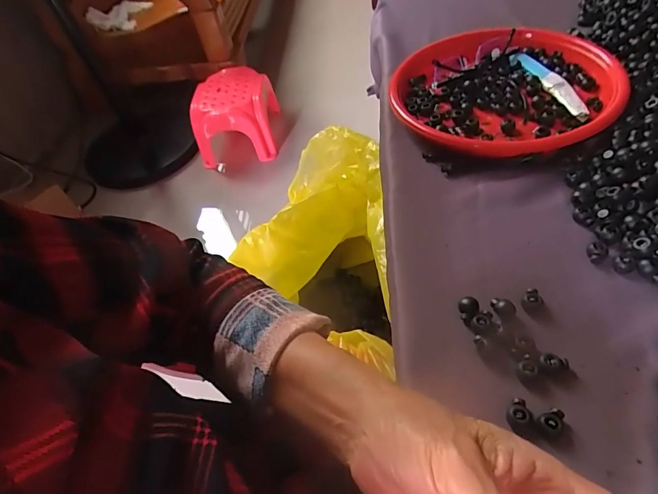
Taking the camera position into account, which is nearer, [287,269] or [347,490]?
[347,490]

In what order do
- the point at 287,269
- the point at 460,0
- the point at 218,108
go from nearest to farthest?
the point at 287,269
the point at 460,0
the point at 218,108

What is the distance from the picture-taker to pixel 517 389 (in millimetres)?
286

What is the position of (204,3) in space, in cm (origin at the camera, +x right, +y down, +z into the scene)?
(-37.2, -72.5, 121.9)

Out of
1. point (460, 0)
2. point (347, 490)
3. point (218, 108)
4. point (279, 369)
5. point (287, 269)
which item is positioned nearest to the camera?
point (279, 369)

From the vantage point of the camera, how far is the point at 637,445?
0.259 metres

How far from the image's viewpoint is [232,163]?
1398mm

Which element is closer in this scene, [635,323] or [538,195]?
[635,323]

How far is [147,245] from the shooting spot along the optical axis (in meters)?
0.289

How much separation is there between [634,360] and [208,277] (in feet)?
1.042

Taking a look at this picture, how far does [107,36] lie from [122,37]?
49 mm

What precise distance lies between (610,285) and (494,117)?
0.243 metres

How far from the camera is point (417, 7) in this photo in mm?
798

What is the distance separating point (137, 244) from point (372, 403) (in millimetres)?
193

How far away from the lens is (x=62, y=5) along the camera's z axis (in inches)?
41.18

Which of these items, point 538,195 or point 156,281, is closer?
point 156,281

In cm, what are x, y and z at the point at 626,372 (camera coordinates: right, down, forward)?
(20.7, 8.7, 28.6)

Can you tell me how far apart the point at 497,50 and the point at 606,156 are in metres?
0.247

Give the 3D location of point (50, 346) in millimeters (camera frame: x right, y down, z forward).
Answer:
(-131, 47, 193)

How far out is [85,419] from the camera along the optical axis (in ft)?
0.579

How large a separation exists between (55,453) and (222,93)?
1.357 meters

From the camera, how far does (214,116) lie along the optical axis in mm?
1276

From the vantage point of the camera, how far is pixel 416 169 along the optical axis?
46.3cm
